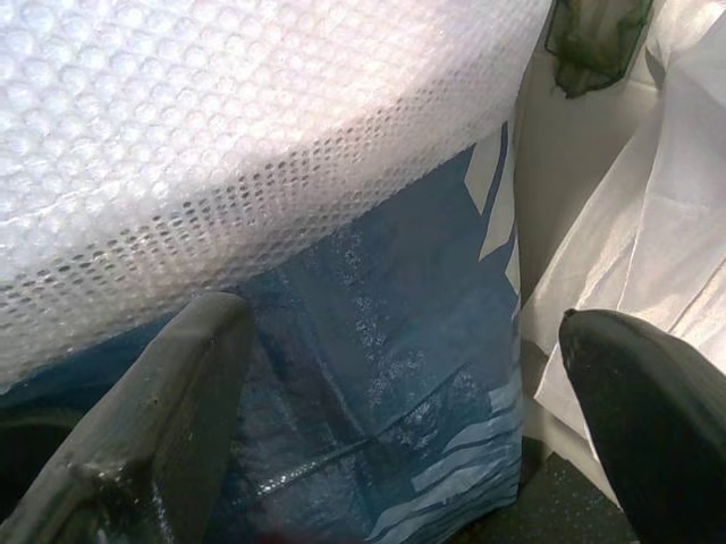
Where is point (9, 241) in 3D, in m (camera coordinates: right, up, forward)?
(-0.144, 0.013, 0.184)

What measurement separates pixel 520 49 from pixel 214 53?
0.752 feet

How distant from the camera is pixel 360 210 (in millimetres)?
316

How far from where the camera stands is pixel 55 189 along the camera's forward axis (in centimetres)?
17.9

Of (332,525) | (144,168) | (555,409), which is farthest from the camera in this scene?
(555,409)

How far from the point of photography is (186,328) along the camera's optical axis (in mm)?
77

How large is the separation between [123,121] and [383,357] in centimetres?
27.0

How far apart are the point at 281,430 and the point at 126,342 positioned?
14.5 centimetres

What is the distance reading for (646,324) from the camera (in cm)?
8.1

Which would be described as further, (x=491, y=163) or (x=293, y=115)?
(x=491, y=163)

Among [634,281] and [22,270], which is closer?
[22,270]

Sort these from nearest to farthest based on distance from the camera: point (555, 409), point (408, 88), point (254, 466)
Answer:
point (408, 88) < point (254, 466) < point (555, 409)

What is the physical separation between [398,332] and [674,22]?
1.023 ft

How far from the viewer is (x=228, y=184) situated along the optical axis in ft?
0.733

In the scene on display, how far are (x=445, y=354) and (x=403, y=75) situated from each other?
26.8 cm

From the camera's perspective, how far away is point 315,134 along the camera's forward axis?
23.9cm

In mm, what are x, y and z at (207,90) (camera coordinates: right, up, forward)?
(-67, 76, 191)

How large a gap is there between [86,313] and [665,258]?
0.412 meters

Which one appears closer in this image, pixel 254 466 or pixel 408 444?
pixel 254 466

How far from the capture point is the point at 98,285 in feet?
0.729

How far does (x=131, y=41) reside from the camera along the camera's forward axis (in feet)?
0.538

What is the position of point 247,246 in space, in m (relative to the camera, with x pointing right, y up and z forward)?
(-0.068, 0.015, 0.262)

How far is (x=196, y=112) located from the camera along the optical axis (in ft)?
0.634
